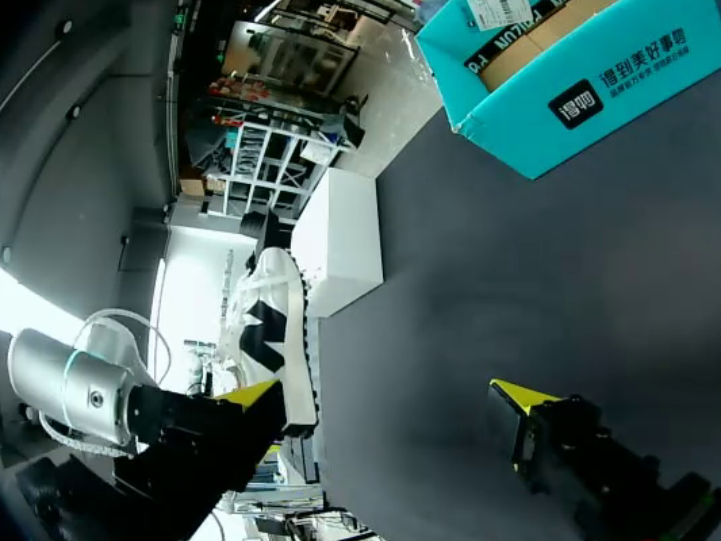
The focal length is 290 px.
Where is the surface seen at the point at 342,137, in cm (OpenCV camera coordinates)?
(-23.8, -160.7, 316.6)

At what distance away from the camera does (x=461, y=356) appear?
409 millimetres

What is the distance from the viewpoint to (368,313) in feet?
2.301

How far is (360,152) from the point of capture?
3049 mm

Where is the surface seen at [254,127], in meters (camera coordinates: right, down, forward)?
(-1.291, -1.701, 2.933)

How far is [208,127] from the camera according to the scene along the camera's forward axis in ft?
9.164

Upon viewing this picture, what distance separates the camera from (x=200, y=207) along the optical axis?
453.1 centimetres

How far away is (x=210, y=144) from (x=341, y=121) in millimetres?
1637

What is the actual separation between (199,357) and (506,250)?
1.743 metres

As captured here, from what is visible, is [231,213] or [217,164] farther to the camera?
[231,213]

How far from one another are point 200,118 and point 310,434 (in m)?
3.724

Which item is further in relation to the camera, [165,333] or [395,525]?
[165,333]

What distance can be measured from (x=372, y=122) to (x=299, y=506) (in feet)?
12.502

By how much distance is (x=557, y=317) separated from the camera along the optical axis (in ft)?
0.899

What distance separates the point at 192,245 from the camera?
4404mm

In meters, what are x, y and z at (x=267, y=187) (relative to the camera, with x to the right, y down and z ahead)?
(-1.557, -1.373, 4.390)

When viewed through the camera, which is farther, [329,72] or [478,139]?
[329,72]

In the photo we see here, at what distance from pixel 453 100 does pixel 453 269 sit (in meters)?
0.269

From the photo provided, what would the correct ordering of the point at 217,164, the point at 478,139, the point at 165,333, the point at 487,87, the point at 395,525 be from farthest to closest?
the point at 165,333
the point at 217,164
the point at 395,525
the point at 487,87
the point at 478,139

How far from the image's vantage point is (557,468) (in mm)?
42

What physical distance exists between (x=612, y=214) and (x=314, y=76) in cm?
528.1

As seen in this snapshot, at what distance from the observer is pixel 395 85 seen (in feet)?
8.342

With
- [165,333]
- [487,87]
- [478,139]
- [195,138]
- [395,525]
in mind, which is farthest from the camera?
[165,333]
